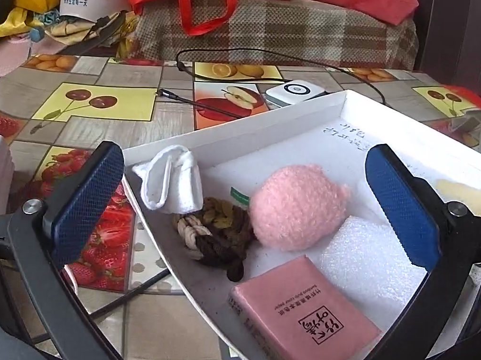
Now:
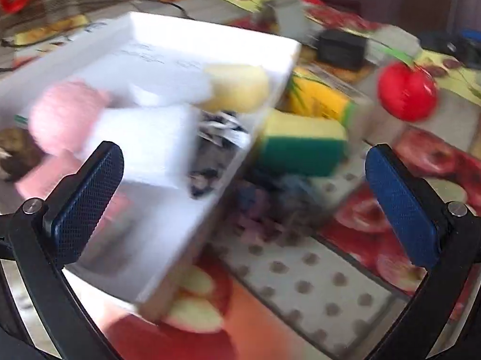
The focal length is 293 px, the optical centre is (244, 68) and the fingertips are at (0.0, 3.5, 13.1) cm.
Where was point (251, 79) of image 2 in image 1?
[475, 205]
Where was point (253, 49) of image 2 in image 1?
[465, 166]
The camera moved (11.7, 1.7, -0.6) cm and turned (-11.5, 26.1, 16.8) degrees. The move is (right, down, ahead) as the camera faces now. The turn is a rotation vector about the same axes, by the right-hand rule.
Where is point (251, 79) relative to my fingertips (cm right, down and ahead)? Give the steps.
In image 1: (475, 205)
Lens distortion: too large to triangulate
Estimated depth: about 27.0 cm
Right of the camera = (x - centre x) * depth / focal length = (251 - 244) * 27.0 / 293 = 0.6 cm
Down from the camera = (y - centre y) * depth / focal length = (79 - 68) * 27.0 / 293 = 1.0 cm
Offset = (right, down, depth) - fingertips = (0.6, 1.0, 27.0) - (0.0, 3.5, 13.1) = (0.6, -2.5, 13.9) cm
Between the fingers? no
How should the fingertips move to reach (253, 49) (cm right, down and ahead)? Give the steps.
In image 1: (465, 166)
Lens distortion: too large to triangulate
Estimated depth: about 35.3 cm
Right of the camera = (x - centre x) * depth / focal length = (253 - 244) * 35.3 / 293 = 1.1 cm
Down from the camera = (y - centre y) * depth / focal length = (49 - 68) * 35.3 / 293 = -2.3 cm
Offset = (right, down, depth) - fingertips = (1.1, -2.3, 35.3) - (0.0, 3.5, 13.1) = (1.1, -5.8, 22.2) cm
Between the fingers? no
